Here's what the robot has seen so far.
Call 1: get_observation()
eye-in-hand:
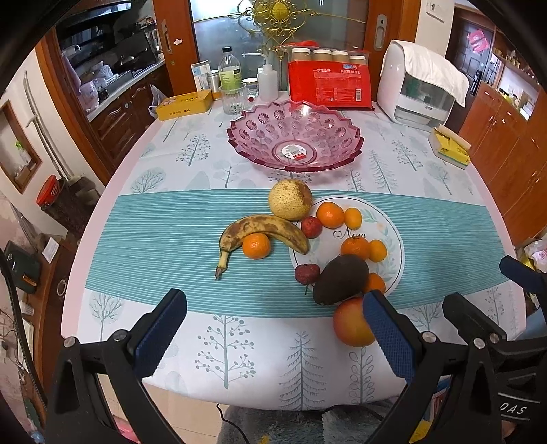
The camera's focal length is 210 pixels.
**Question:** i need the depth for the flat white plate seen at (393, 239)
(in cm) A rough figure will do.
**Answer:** 33 cm

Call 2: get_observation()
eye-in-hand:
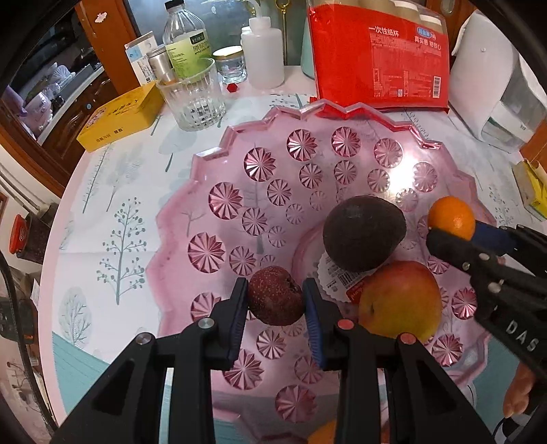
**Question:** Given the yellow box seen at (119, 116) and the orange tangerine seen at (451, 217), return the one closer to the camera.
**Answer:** The orange tangerine

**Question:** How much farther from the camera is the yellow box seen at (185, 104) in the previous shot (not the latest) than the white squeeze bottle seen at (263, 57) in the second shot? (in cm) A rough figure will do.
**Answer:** 31 cm

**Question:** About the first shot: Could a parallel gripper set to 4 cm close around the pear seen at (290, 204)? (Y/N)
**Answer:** N

